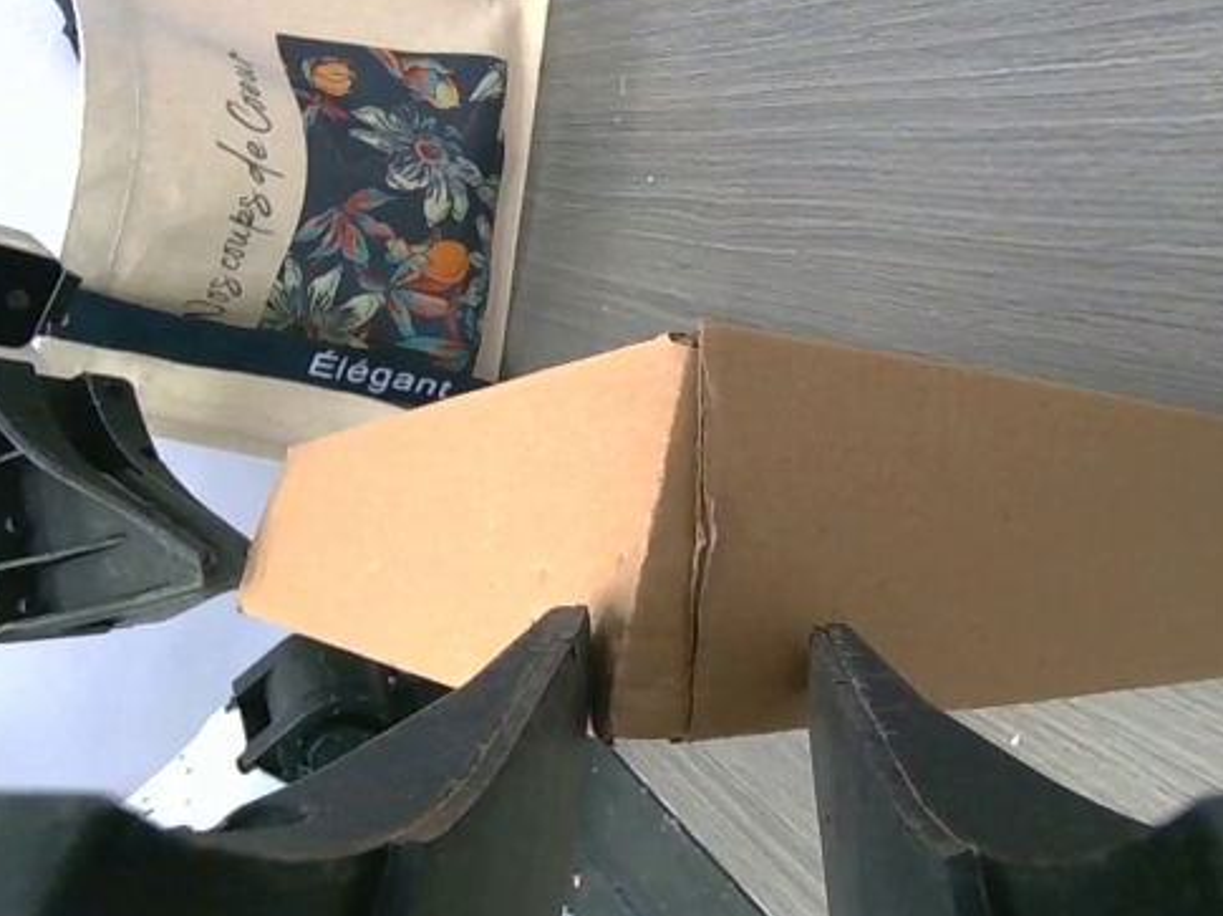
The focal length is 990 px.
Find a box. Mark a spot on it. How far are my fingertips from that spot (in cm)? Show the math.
Where the fingertips would meet: pixel (696, 631), depth ≈ 14.9 cm
Box: pixel (730, 488), depth ≈ 14.5 cm
Ahead = object depth − fingertip depth = 14.5 − 14.9 = -0.4 cm
Right of the fingertips ≈ 0.5 cm
Down from the fingertips ≈ -2.1 cm
Total distance = √(ahead² + right² + down²) = √((-0.4)² + 0.5² + (-2.1)²) = 2.2 cm
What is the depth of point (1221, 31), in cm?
26.2
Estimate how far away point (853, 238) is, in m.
0.377
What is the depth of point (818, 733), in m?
0.126
